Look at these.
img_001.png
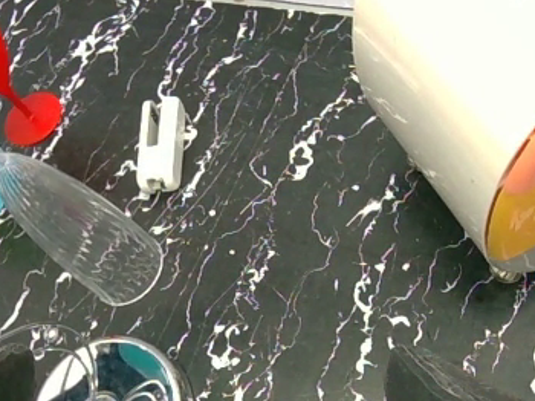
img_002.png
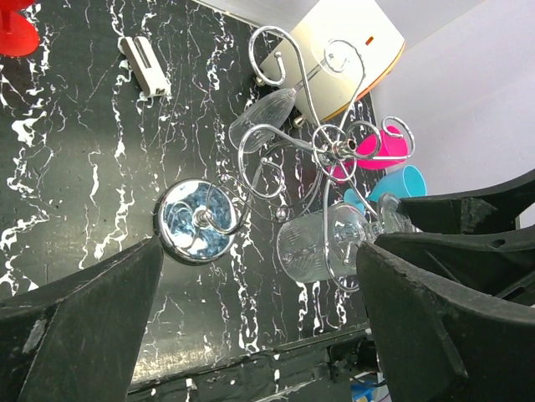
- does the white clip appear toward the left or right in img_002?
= left
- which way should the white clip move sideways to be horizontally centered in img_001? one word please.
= right
